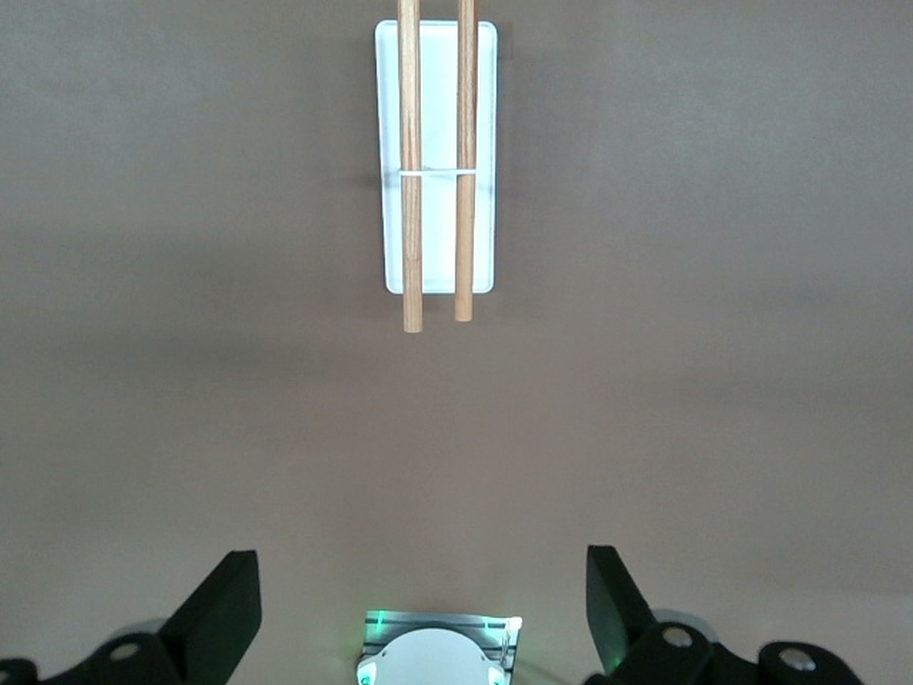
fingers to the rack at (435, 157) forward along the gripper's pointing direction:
31 centimeters
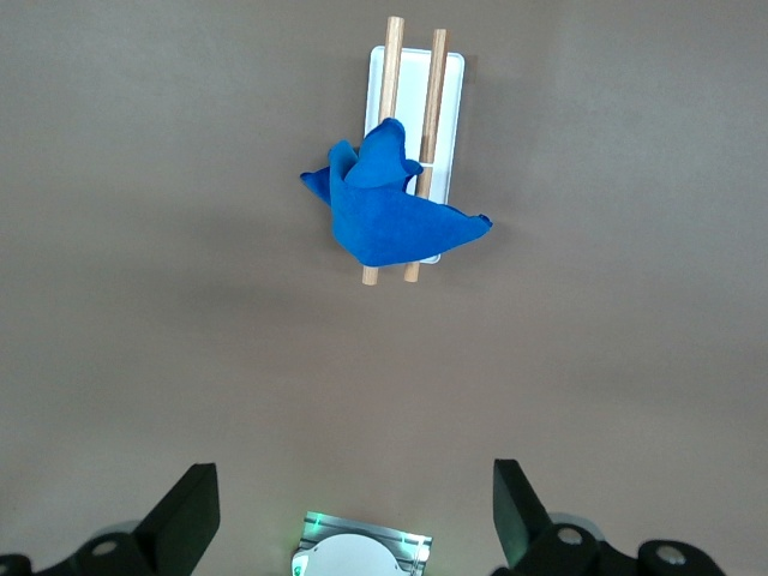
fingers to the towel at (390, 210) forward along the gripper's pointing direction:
28 centimeters
